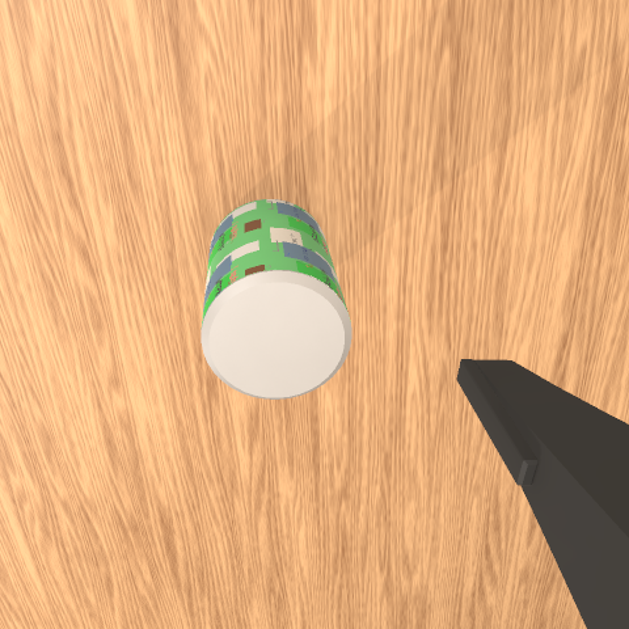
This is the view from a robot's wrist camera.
1. In the direction the gripper is pointing, how far off is the can? Answer in mm.
169 mm
2. In gripper-forward terms, how far away is point <92, 371> from the tips? Answer in mm.
284 mm
3. Tell me whether the jaws would still fall short of point <33, 223> once pushed 550 mm along their axis.
nope
4. what's the in-plane offset to point <92, 371> from the tool tip's line
Answer in mm.
left 95 mm, then down 187 mm
